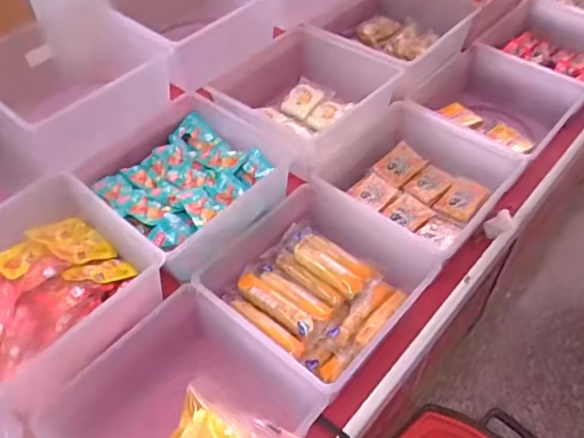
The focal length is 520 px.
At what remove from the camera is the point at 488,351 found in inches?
62.48

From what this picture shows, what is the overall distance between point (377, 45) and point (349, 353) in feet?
2.478

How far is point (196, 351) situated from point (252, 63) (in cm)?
63.1

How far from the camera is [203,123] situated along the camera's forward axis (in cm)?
101.8

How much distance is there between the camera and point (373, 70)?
1098 millimetres

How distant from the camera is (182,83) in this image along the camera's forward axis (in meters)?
1.008

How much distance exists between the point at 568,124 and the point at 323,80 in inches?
22.76

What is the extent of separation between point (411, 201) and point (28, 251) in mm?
689

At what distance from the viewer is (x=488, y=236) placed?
1008mm

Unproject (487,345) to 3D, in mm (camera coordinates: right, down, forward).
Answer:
(595, 386, 1588)

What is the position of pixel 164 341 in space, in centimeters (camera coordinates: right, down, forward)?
(-20.1, 19.2, 82.2)

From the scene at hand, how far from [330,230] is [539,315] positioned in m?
1.119

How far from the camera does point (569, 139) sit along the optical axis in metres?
1.170

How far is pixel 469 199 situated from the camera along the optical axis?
39.18 inches

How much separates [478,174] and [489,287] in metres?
0.647

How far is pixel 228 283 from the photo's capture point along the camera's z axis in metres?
0.903

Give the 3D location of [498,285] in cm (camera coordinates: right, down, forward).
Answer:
(62.9, 20.2, 158.6)

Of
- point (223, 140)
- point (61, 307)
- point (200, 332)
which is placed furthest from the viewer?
point (223, 140)

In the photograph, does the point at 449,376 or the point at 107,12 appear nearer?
the point at 107,12

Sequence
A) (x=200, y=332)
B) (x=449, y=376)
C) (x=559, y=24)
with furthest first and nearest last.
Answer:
(x=449, y=376)
(x=559, y=24)
(x=200, y=332)

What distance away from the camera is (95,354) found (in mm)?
758

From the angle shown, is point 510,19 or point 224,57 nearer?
point 224,57

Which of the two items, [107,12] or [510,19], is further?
[510,19]
